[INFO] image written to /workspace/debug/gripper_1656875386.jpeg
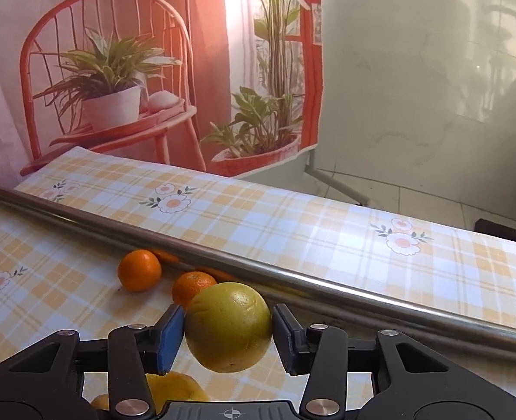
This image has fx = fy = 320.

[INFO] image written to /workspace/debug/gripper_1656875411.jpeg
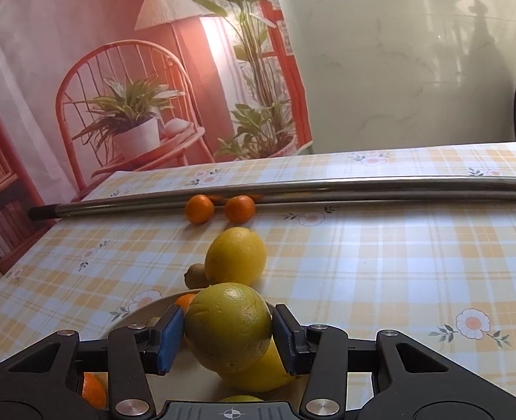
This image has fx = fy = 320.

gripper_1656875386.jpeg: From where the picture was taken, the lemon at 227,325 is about 11.8 centimetres away.
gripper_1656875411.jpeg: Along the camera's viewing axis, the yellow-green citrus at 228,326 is 11.9 centimetres out.
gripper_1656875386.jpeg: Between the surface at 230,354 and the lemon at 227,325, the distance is 1.2 centimetres.
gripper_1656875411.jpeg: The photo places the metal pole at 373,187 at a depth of 36.1 centimetres.
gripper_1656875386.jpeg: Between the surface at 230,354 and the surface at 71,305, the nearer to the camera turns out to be the surface at 230,354.
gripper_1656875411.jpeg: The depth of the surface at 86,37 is 66.6 centimetres.
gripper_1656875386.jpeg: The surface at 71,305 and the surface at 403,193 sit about 128.8 centimetres from each other.
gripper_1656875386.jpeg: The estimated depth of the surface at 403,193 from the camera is 126.3 centimetres.
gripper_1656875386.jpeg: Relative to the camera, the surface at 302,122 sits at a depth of 107.3 centimetres.
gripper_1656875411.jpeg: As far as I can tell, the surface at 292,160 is 53.1 centimetres from the camera.
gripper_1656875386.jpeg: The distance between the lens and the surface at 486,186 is 111.4 centimetres.
